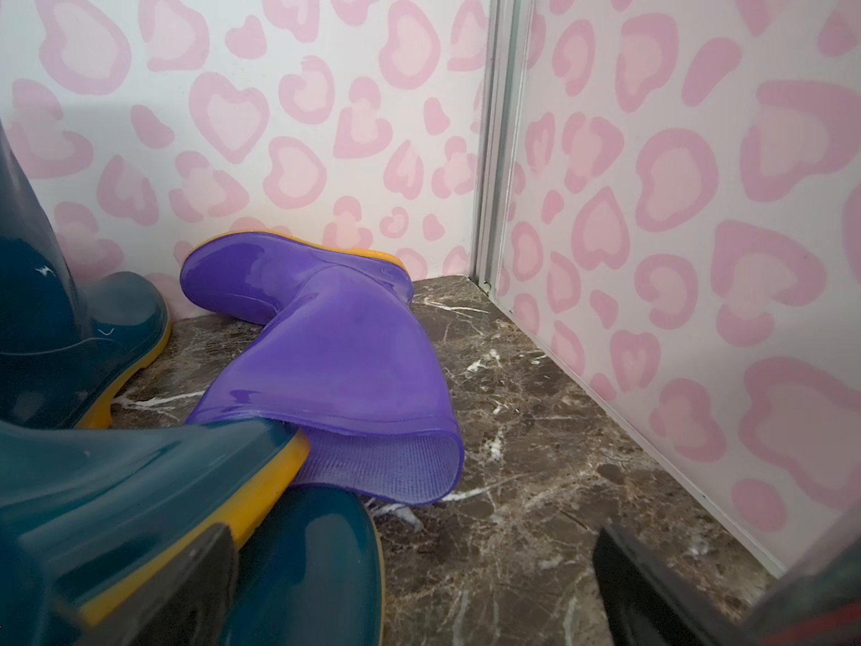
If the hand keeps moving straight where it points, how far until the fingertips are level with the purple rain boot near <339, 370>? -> 135 mm.
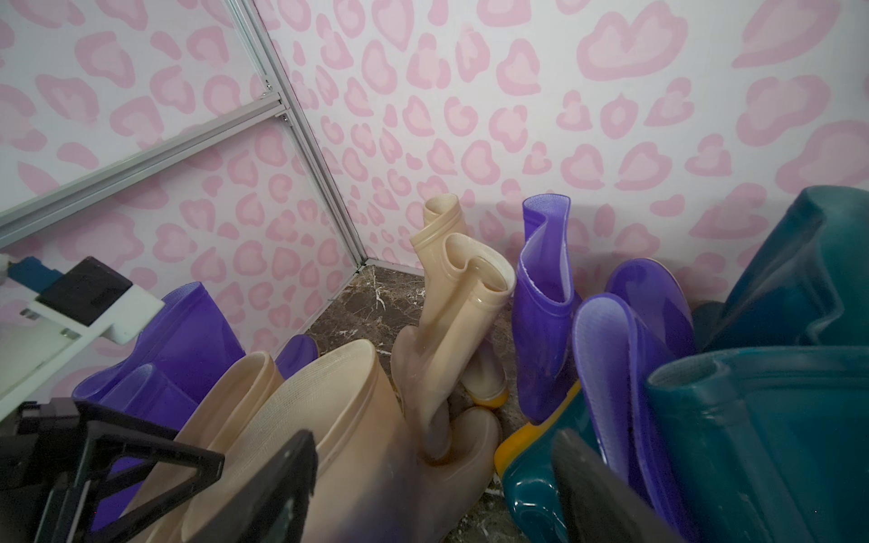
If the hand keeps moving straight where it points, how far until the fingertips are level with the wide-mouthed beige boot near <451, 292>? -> 227 mm.
